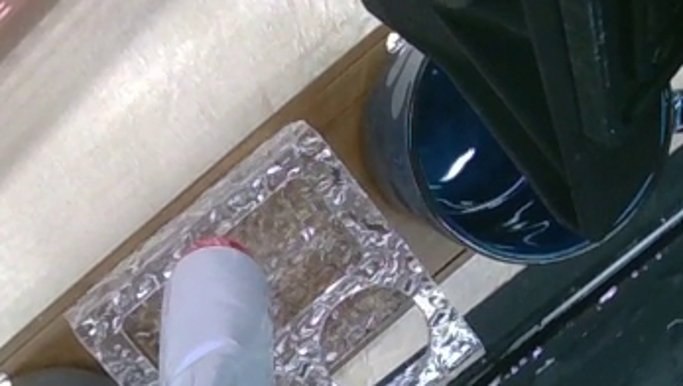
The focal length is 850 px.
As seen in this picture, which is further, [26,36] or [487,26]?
[26,36]

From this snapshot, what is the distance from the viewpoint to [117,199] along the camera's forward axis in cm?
36.6

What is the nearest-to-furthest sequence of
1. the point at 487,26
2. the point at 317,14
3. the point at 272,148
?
1. the point at 487,26
2. the point at 272,148
3. the point at 317,14

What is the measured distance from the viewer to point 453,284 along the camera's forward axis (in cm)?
40.1

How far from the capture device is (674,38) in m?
0.116

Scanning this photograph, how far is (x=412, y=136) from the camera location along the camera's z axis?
0.910 feet

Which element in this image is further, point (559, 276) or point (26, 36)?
point (559, 276)

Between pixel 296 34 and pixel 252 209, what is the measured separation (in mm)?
129

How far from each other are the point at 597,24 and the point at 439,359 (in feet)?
0.669

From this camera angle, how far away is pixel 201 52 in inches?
14.52

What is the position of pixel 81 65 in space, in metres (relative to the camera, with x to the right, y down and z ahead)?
(-0.111, -0.054, 0.359)

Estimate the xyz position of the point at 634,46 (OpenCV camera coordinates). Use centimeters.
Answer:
(3.5, -1.7, 10.9)

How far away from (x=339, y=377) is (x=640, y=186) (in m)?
0.142

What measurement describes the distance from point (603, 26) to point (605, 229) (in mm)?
80

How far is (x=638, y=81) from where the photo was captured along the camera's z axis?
0.117 m

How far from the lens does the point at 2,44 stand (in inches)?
13.84

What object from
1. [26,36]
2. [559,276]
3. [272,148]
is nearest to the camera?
[272,148]

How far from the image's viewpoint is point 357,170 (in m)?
0.361

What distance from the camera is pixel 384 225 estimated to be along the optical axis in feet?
0.916

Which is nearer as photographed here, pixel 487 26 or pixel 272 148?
pixel 487 26

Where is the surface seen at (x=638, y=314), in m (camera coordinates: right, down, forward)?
(0.141, 0.059, 0.418)

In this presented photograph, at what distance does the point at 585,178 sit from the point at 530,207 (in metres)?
0.157

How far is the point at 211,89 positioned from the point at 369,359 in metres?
0.149
